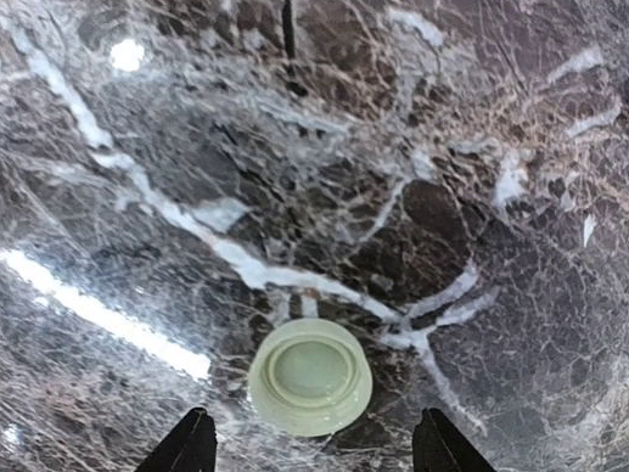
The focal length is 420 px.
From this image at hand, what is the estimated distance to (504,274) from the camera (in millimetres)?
105

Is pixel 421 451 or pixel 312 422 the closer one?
pixel 421 451

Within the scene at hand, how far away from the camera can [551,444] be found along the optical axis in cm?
11.9

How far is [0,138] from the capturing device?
0.095 metres

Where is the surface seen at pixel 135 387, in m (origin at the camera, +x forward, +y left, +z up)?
(0.110, 0.053, -0.045)

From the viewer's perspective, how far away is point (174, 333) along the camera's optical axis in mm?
107

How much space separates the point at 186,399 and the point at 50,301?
1.95 inches

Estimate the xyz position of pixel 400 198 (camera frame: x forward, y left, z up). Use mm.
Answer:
(101, -21, 9)

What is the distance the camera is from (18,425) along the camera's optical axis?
114 mm

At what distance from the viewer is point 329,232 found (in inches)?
4.02

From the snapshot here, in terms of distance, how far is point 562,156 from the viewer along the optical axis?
0.325ft

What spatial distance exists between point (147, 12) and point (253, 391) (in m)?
0.105

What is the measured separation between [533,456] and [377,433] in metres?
0.061

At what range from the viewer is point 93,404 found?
4.40 inches

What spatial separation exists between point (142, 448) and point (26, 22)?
135mm

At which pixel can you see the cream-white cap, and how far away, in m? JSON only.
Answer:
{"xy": [310, 376], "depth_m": 0.110}
